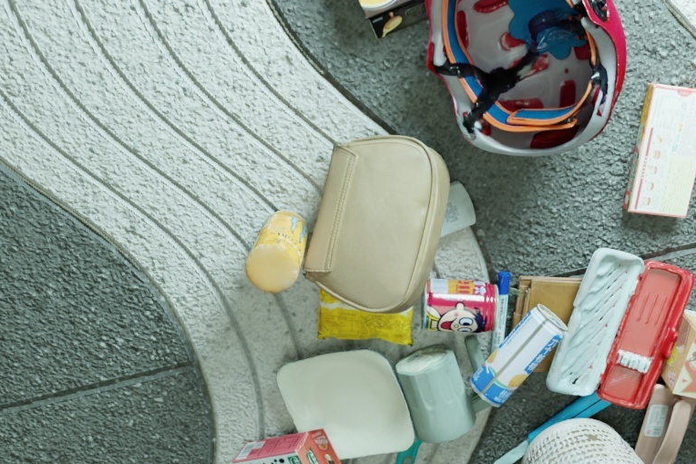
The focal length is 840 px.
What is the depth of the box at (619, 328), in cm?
108.9
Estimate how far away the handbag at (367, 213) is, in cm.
97.4
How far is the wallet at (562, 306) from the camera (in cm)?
109.5
